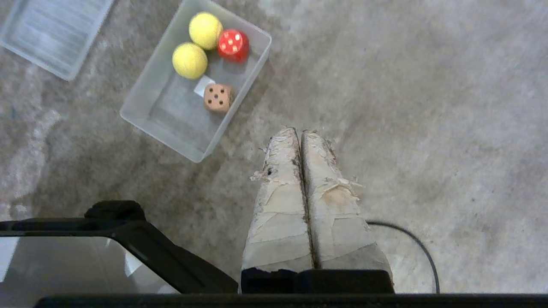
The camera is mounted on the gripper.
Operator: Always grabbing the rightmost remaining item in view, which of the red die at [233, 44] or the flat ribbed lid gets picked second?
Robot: the flat ribbed lid
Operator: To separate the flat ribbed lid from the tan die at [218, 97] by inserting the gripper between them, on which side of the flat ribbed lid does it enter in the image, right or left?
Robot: right
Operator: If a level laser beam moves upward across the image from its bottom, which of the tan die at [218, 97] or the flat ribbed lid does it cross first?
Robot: the tan die
